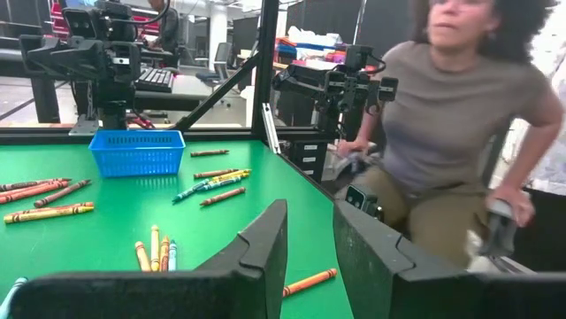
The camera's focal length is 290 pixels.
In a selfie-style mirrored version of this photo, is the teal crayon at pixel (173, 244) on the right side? Yes.
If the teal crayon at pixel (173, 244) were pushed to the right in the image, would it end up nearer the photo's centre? Yes.
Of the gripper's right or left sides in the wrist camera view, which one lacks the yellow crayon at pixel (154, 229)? Right.
